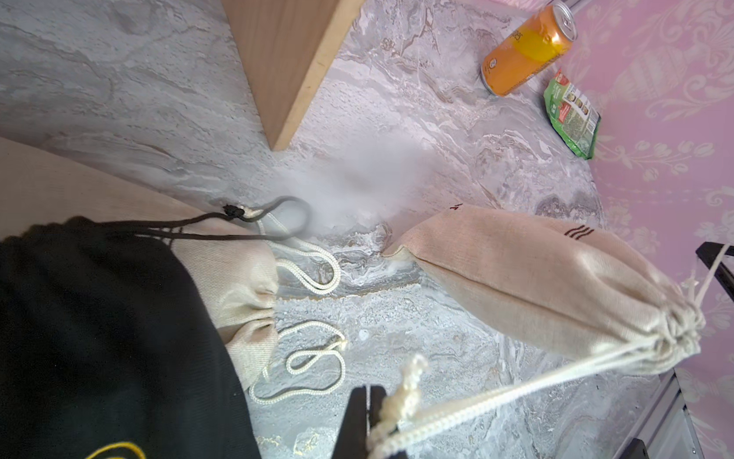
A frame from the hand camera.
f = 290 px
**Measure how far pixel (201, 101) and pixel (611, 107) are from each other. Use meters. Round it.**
About 0.73 meters apart.

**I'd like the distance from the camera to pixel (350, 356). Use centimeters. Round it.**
About 28 centimeters from the camera.

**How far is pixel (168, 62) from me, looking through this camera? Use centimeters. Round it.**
The depth is 25 centimeters.

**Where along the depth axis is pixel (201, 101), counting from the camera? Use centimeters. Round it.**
Somewhere near 26 centimeters.

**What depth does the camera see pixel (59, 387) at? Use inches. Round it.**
Looks like 4 inches.

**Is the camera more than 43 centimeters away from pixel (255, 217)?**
No.

